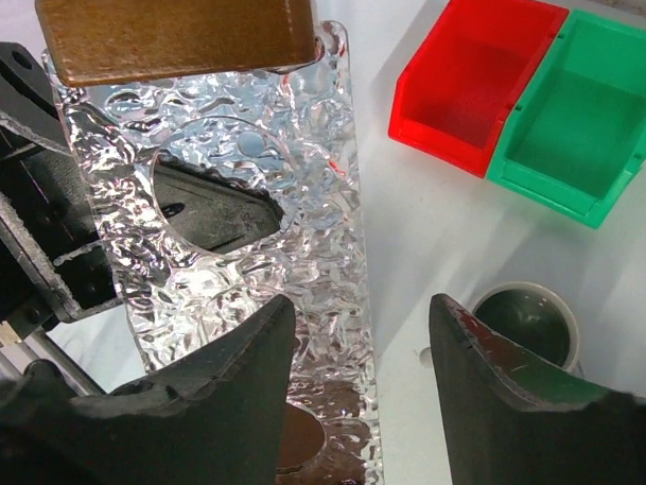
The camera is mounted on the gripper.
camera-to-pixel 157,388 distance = 7.4 cm
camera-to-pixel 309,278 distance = 13.4 cm
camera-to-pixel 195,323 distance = 14.1 cm
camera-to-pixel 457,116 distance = 51.6 cm
